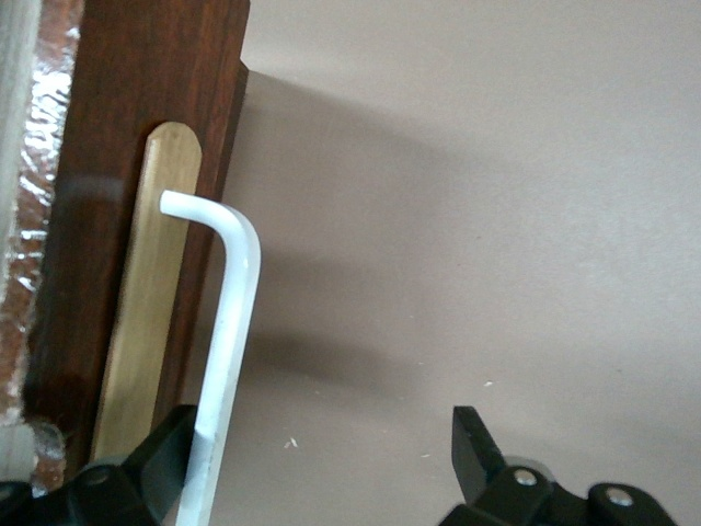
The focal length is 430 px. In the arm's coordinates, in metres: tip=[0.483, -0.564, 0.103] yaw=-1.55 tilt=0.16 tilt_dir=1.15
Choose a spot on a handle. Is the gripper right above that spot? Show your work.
Handle: pixel (225, 351)
Spot straight below the gripper: (362, 360)
Error right in the image ≈ -0.024 m
Error up in the image ≈ 0.038 m
Image right, in the arm's axes = (cos(yaw), sin(yaw)) = (cos(-1.55), sin(-1.55)) = (0.021, -1.000)
Image up, in the arm's axes = (-sin(yaw), cos(yaw)) = (1.000, 0.021)
Move = error right * image right + error up * image up = -0.024 * (0.021, -1.000) + 0.038 * (1.000, 0.021) = (0.037, 0.025) m
New position = tip + move = (0.483, -0.564) + (0.037, 0.025) = (0.520, -0.539) m
Distance to move = sqrt(0.037^2 + 0.025^2) = 0.045 m
Lined up (within 0.02 m)? 0.045 >= 0.02, so no
